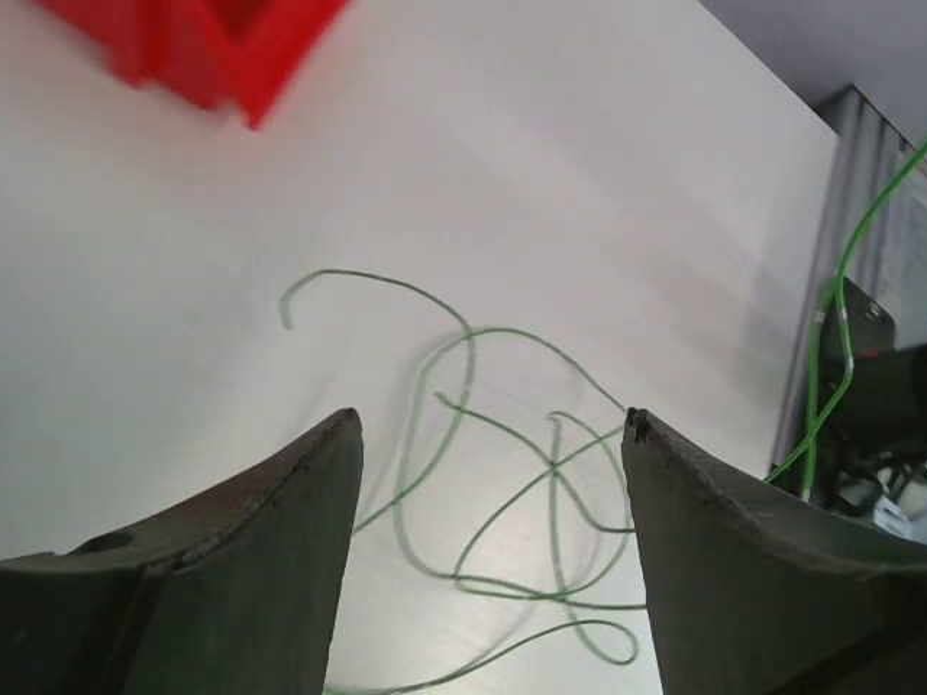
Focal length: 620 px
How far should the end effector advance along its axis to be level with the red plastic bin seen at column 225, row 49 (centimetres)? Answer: roughly 15.2 cm
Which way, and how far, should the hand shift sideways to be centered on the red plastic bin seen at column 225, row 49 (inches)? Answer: left: 3.9 in
